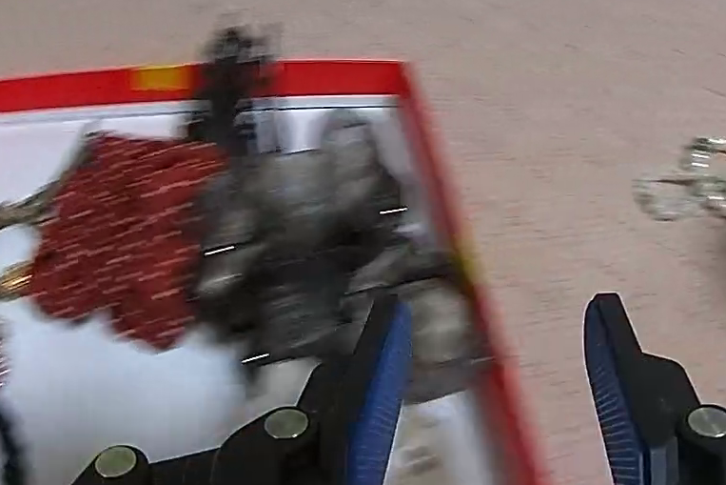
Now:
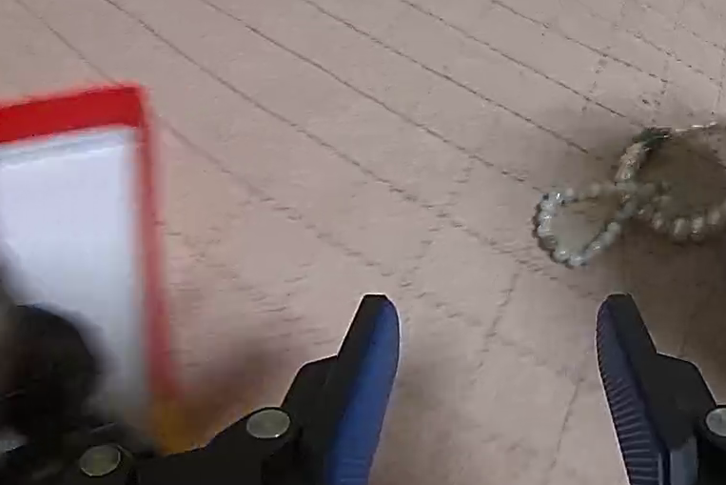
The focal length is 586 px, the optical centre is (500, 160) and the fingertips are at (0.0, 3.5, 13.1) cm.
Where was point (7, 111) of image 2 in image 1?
[293, 64]
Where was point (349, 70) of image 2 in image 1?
[532, 82]
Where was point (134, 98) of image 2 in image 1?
[403, 70]
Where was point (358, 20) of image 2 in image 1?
[529, 51]
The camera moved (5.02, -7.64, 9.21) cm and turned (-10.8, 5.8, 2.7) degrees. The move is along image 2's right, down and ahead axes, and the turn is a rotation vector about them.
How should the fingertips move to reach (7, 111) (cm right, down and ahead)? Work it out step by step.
In image 1: (293, 64)
Lens distortion: too large to triangulate
Depth ≈ 17.6 cm
Right of the camera ≈ -20.2 cm
Down from the camera ≈ -2.0 cm
Offset = (right, down, depth) − fingertips = (-20.2, -2.0, 17.6) − (0.0, 3.5, 13.1) = (-20.2, -5.5, 4.5) cm
Would closing now pinch that exact spot? no
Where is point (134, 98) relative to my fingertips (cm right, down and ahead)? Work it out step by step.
In image 1: (403, 70)
Lens distortion: too large to triangulate
Depth ≈ 20.0 cm
Right of the camera ≈ -14.6 cm
Down from the camera ≈ -2.5 cm
Offset = (right, down, depth) − fingertips = (-14.6, -2.5, 20.0) − (0.0, 3.5, 13.1) = (-14.6, -6.0, 6.9) cm
Would closing now pinch that exact spot? no
